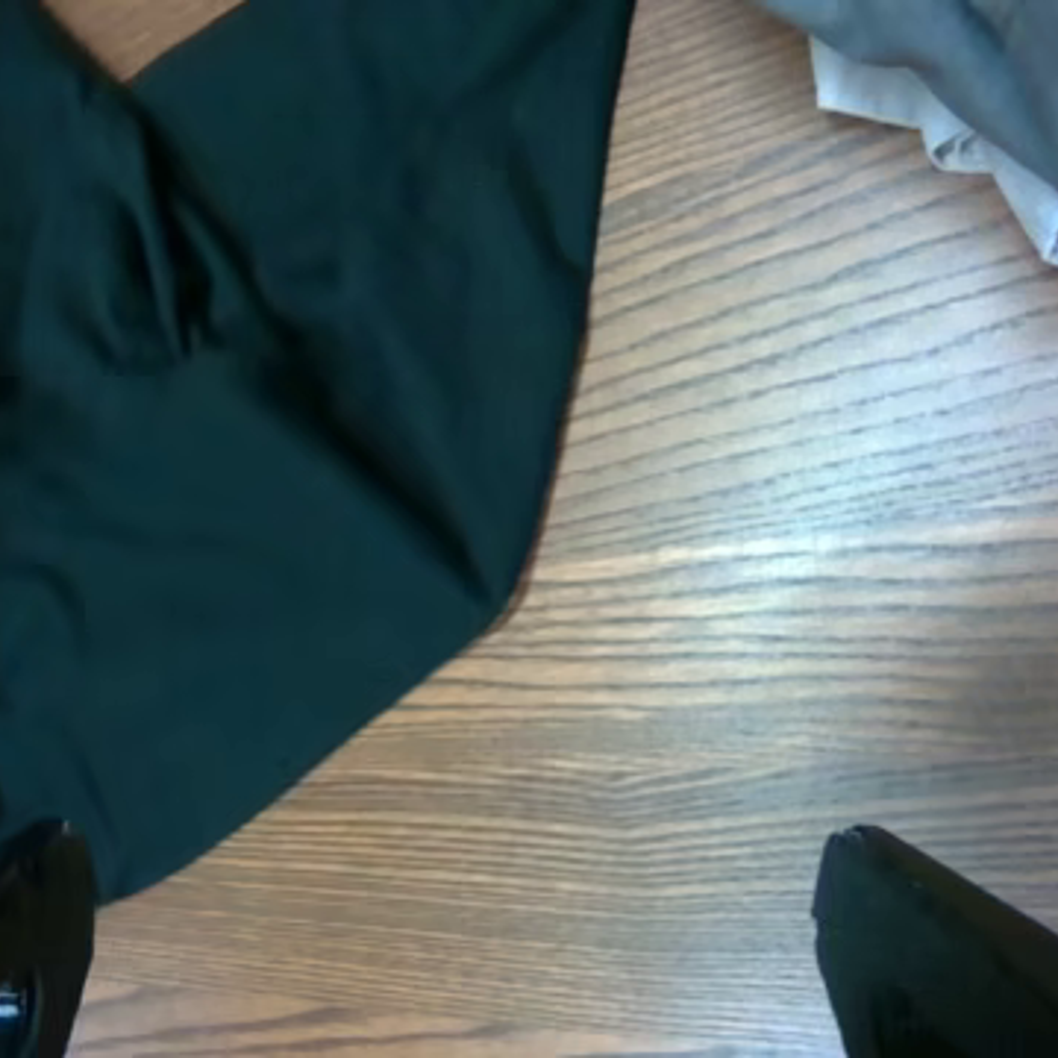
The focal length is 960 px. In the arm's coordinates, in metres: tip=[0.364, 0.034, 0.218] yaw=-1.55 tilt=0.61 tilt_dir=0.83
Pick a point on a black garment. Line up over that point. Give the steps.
Black garment: at (263, 277)
Going straight down, the gripper lands at: (785, 624)
Error right in the picture: about -0.202 m
Error up in the picture: about 0.126 m
Picture right, in the arm's axes = (cos(yaw), sin(yaw)) = (cos(-1.55), sin(-1.55)) = (0.021, -1.000)
Picture up, in the arm's axes = (-sin(yaw), cos(yaw)) = (1.000, 0.021)
Move = error right * picture right + error up * picture up = -0.202 * (0.021, -1.000) + 0.126 * (1.000, 0.021) = (0.122, 0.205) m
Goal = tip + move = (0.364, 0.034) + (0.122, 0.205) = (0.486, 0.239) m
Distance to move = sqrt(0.122^2 + 0.205^2) = 0.239 m
Lined up before the move (within 0.02 m)? 0.239 >= 0.02, so no
